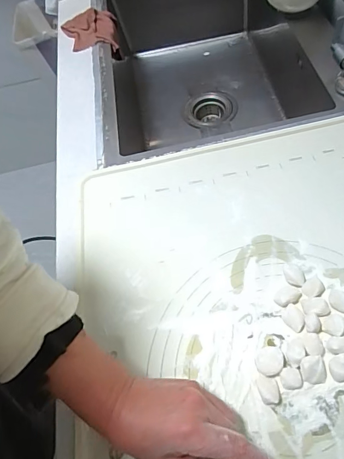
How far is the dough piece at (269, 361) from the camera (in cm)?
39.3
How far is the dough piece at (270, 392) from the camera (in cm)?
37.9
